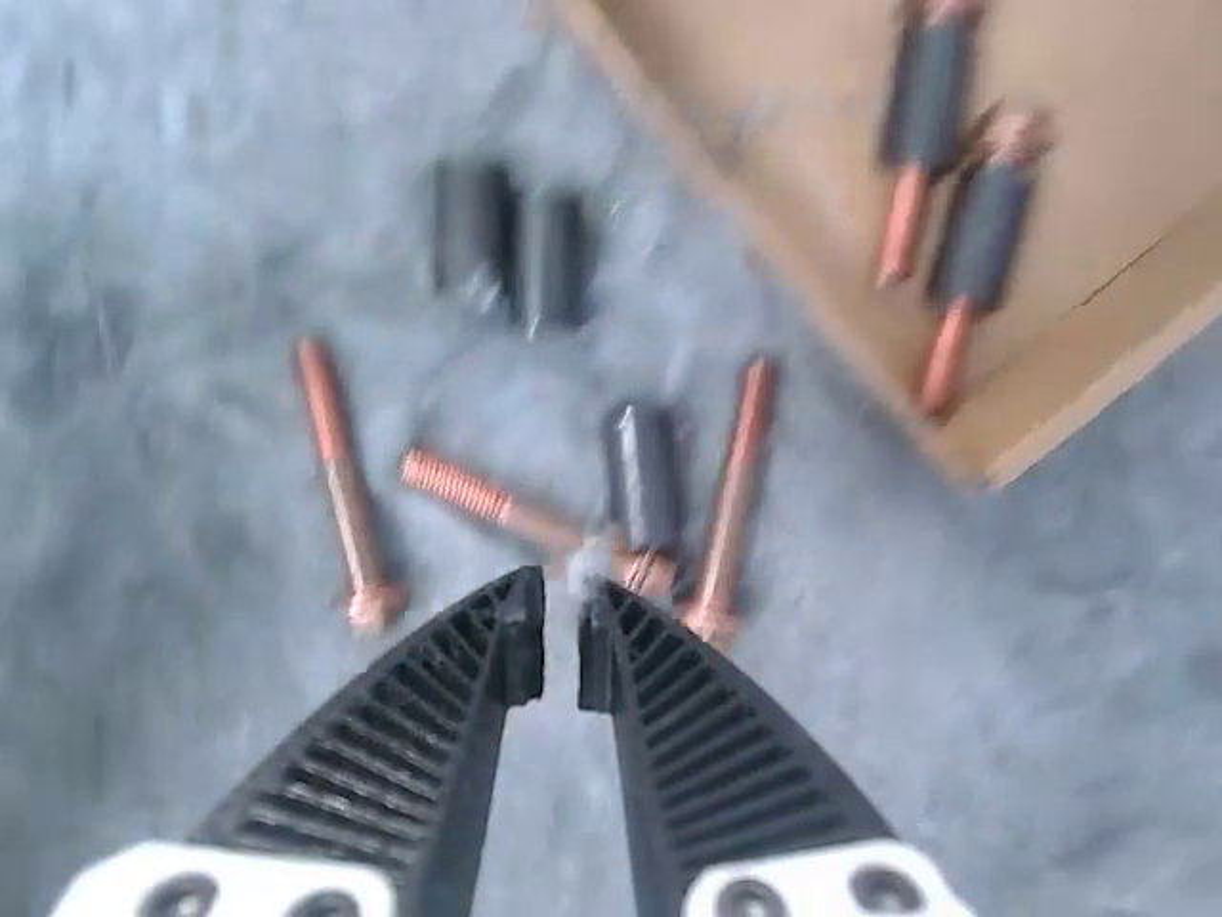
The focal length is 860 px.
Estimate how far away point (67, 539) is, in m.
0.235
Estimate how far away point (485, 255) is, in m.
0.227
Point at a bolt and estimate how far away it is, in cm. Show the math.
Pixel: (375, 602)
Endpoints: (325, 350), (381, 629)
Size in pixels = √((381 − 325)² + (629 − 350)²) = 285 px
Physical size ≈ 7.8 cm
Depth = focal length × physical size / size in pixels = 860 × 7.8 / 285 = 23.5 cm
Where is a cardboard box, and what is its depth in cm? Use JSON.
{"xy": [766, 90], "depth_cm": 22.9}
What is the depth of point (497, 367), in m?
0.234
